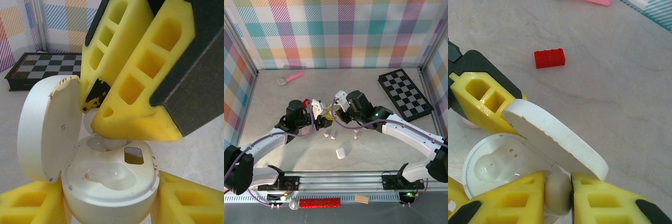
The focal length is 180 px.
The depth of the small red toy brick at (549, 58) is 0.388 m.
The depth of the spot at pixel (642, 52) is 0.437 m.
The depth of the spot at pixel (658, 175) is 0.315 m.
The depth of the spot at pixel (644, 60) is 0.427 m.
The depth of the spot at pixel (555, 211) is 0.083 m.
